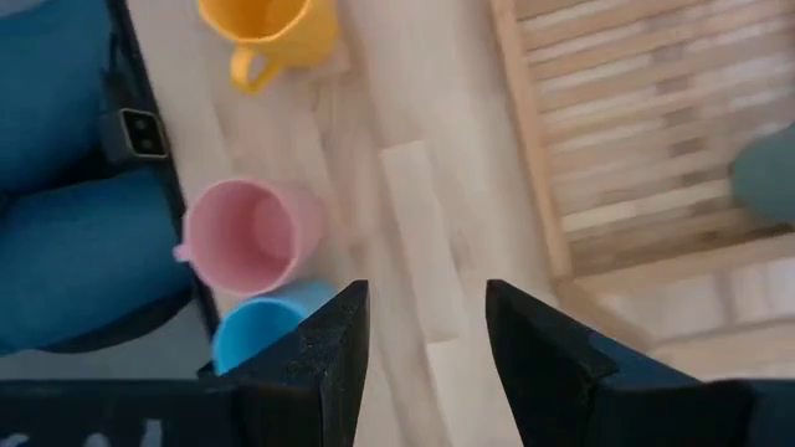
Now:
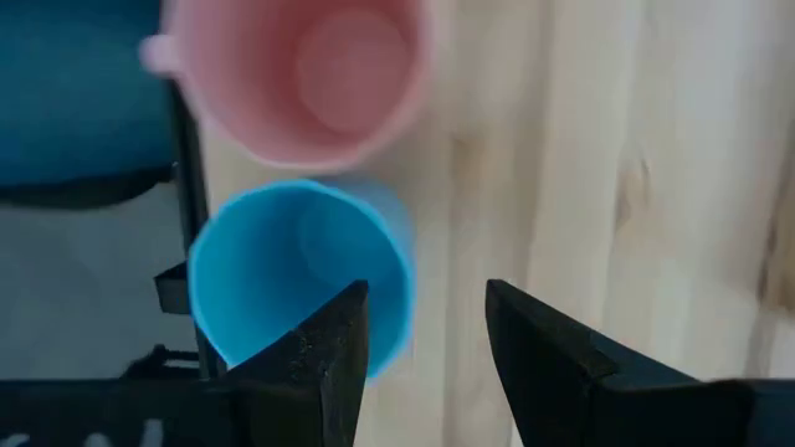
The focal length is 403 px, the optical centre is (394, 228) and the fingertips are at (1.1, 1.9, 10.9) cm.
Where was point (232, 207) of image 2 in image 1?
[229, 319]
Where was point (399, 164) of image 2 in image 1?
[320, 267]
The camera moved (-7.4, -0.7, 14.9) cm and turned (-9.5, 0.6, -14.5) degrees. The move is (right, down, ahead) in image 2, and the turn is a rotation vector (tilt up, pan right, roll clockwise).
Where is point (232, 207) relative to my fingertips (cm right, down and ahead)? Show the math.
Match in image 1: (229, 319)
Lens distortion: small, but the parallax is too slight for a reliable depth
Depth ≈ 14.3 cm
Right of the camera = (x − centre x) × depth / focal length = (232 − 394) × 14.3 / 403 = -5.7 cm
Down from the camera = (y − centre y) × depth / focal length = (207 − 228) × 14.3 / 403 = -0.7 cm
From the fingertips = (right, down, depth) − fingertips = (-5.7, -0.7, 14.3) − (1.1, 1.9, 10.9) = (-6.8, -2.6, 3.4) cm
Between the fingers? no
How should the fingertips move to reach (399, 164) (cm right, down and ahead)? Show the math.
Match in image 1: (320, 267)
Lens distortion: small
Without the rotation = (320, 267) rotated by (9.5, -0.6, 14.5) degrees = (317, 180)
Shift in x = 317 − 399 = -82 px
Pixels from centre = 317 − 394 = -77 px
Depth = (focal length × move right − pixels from centre × move ahead) / shift = (403 × (-7.4) − (-77) × 14.9) / (-82) = (-2982.2 − (-1147.3)) / (-82) = -1834.9 / (-82) = 22.4 cm
Right of the camera = (x − centre x) × depth / focal length = (399 − 394) × 22.4 / 403 = 0.3 cm
Down from the camera = (y − centre y) × depth / focal length = (164 − 228) × 22.4 / 403 = -3.6 cm
From the fingertips = (right, down, depth) − fingertips = (0.3, -3.6, 22.4) − (1.1, 1.9, 10.9) = (-0.8, -5.5, 11.5) cm
Between the fingers? no
